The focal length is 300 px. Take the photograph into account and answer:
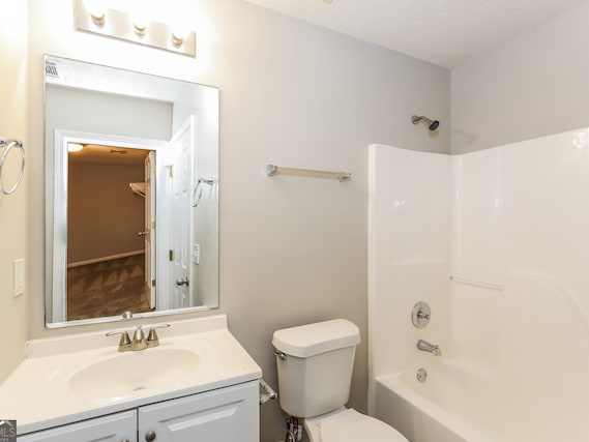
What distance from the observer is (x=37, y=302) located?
3.76ft

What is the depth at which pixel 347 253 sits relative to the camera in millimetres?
1840

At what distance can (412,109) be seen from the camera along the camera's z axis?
84.0 inches

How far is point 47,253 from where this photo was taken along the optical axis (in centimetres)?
116

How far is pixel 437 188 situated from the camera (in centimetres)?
214

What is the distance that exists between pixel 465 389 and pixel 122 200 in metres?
2.28

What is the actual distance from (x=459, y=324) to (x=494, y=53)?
72.2 inches

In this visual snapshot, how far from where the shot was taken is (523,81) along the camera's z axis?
1.95 metres

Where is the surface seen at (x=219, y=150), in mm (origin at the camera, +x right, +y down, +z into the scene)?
(-370, -348, 1480)

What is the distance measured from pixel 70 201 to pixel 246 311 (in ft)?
3.06

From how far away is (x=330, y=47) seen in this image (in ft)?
5.88

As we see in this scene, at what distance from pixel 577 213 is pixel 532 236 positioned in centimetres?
23

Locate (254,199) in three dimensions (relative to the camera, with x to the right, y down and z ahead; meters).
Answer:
(-0.21, -0.11, 1.56)

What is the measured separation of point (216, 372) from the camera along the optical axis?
1072 mm

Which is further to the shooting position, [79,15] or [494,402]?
[494,402]

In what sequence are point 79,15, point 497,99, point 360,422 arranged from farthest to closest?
point 497,99 > point 360,422 > point 79,15

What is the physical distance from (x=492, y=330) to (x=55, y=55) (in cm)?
267

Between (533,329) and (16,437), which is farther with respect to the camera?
(533,329)

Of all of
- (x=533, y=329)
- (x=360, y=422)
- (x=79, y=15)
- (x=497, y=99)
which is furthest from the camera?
(x=497, y=99)

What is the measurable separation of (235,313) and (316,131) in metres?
1.08

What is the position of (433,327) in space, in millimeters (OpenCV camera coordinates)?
(931, 719, 2091)

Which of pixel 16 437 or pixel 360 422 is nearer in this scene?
pixel 16 437

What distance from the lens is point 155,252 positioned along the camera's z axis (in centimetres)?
144
